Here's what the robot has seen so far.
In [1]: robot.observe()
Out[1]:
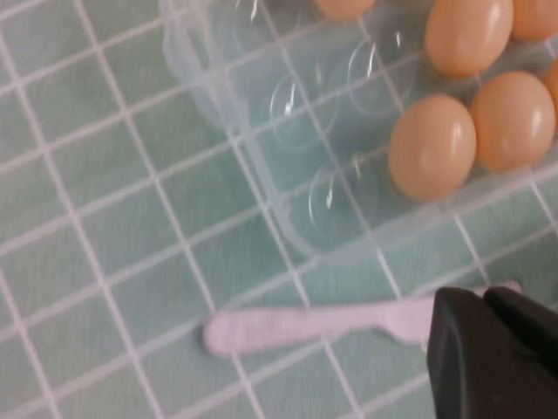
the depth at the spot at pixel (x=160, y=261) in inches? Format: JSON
{"estimate_in": 13.7}
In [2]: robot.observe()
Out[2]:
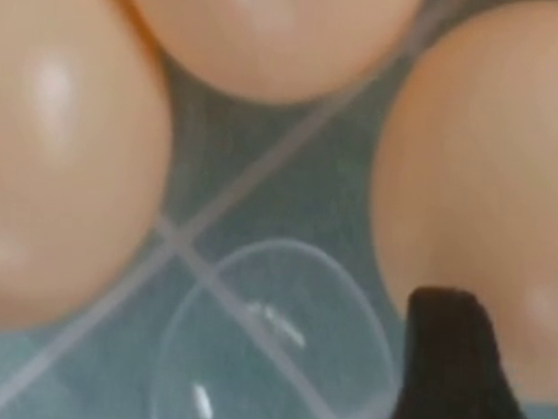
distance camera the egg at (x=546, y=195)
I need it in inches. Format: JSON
{"estimate_in": 5.0}
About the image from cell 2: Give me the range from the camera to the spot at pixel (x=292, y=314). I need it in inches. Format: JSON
{"estimate_in": 7.7}
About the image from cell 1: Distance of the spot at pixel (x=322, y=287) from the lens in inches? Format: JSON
{"estimate_in": 13.5}
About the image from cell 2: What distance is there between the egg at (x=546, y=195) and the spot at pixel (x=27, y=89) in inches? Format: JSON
{"estimate_in": 2.7}
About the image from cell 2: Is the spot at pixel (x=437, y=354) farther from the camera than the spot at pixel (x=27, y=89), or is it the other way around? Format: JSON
{"estimate": "spot at pixel (x=27, y=89)"}
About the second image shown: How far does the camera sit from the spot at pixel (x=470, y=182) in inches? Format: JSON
{"estimate_in": 5.2}
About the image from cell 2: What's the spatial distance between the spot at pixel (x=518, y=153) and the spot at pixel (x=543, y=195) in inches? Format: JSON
{"estimate_in": 0.2}
